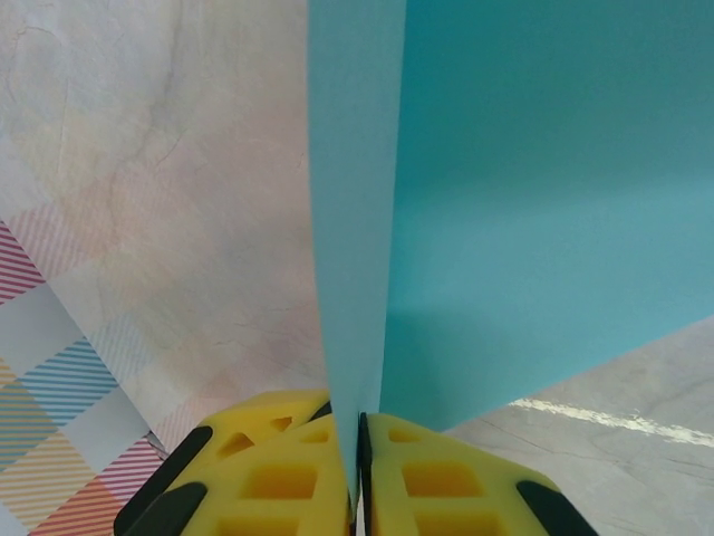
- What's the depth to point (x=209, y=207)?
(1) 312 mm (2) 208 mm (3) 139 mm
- (2)
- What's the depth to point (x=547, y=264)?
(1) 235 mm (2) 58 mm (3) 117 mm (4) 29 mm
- (3)
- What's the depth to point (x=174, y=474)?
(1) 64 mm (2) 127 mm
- (2)
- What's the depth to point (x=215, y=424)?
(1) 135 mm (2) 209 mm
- (1)
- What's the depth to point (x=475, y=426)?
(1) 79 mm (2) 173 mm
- (2)
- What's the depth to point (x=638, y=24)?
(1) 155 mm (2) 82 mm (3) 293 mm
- (2)
